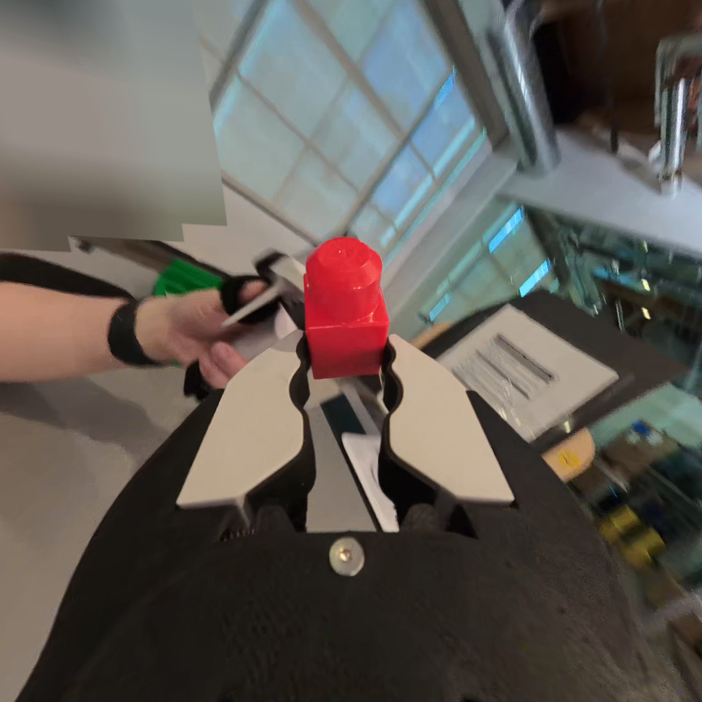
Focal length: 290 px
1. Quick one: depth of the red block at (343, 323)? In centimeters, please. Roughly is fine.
Somewhere near 11cm.
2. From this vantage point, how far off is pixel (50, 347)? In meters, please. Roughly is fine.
Roughly 0.25m from the viewpoint.
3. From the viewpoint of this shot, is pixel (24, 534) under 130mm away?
no
